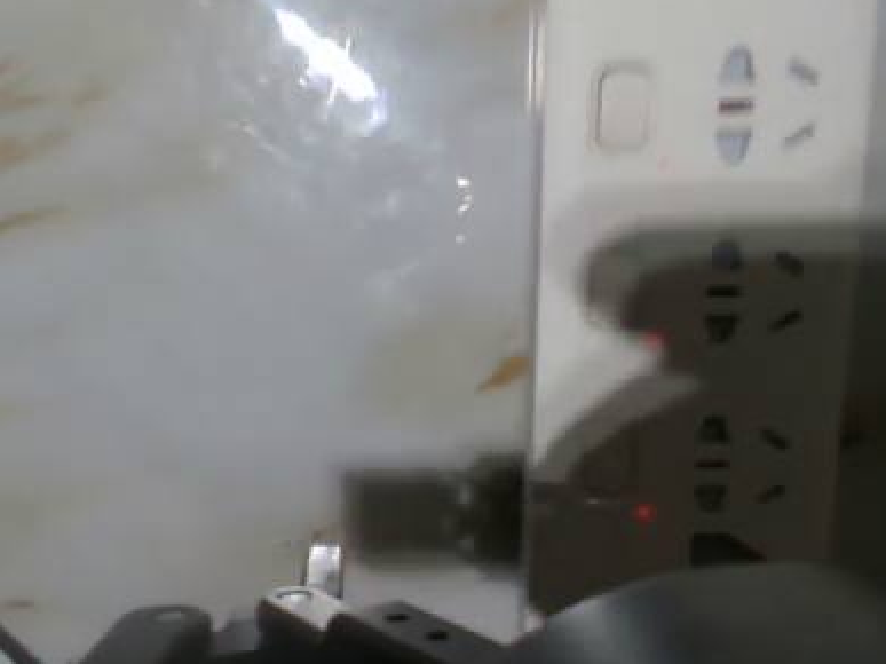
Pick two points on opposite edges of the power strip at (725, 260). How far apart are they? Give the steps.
Physical size ≈ 7.2 cm
Endpoints: (540, 258), (849, 262)
Apparent size = √((849 − 540)² + (262 − 258)²) = 309 px
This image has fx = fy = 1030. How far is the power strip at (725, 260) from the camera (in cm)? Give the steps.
Depth = focal length × physical size ÷ apparent size = 1030 × 7.2 ÷ 309 = 24.0 cm
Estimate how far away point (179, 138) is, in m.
0.28
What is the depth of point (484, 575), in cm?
29.9
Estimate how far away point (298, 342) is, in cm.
29.1
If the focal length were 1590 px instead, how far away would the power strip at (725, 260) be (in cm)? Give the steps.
Depth = focal length × physical size ÷ apparent size = 1590 × 7.2 ÷ 309 = 37.0 cm
